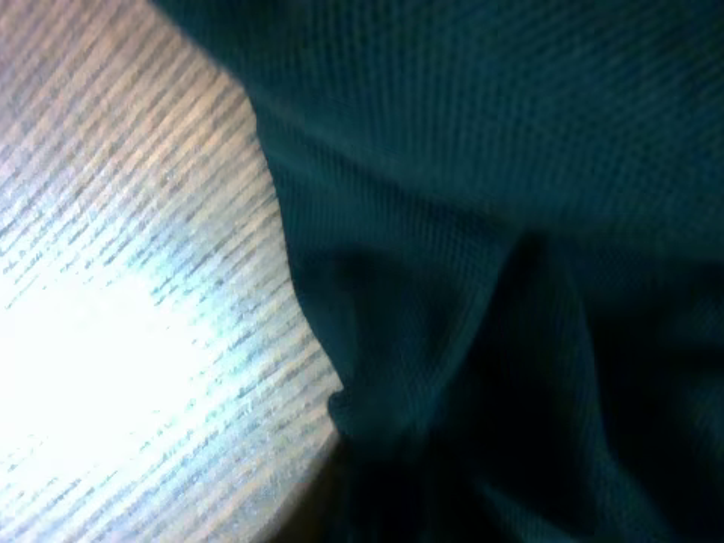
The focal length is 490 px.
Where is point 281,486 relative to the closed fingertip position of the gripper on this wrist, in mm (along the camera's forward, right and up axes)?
(7, -23, -9)

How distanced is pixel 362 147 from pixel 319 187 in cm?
1.2

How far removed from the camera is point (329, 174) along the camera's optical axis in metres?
0.079

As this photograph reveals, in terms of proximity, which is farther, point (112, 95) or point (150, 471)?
point (150, 471)

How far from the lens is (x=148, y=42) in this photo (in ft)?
0.258

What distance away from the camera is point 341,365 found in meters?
0.087

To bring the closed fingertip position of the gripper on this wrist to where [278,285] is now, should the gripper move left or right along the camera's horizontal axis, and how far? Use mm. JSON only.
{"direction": "left", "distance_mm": 21}

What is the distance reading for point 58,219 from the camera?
88 mm

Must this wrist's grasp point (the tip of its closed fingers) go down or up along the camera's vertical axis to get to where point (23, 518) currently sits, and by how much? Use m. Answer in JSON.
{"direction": "down", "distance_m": 0.017}

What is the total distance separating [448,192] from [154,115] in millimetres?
49

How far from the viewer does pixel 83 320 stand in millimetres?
93

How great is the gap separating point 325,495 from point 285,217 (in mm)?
44

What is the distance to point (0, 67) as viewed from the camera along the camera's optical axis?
0.267 ft

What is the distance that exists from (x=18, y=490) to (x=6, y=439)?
0.012 metres

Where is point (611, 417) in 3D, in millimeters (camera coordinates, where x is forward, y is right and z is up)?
(89, 47, -28)

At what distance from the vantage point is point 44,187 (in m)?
0.087

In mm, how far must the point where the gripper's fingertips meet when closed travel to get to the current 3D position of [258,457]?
28

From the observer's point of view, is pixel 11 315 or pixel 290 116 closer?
pixel 290 116

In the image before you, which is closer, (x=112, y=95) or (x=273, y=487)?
(x=112, y=95)

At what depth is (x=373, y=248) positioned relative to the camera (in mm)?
82

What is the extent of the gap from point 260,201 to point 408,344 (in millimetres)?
35

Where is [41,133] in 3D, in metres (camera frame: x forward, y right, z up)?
(0.084, -0.053, 0.023)

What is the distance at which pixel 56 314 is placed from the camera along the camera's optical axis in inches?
3.67

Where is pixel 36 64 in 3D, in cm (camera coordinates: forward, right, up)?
(8.1, -5.1, 3.3)
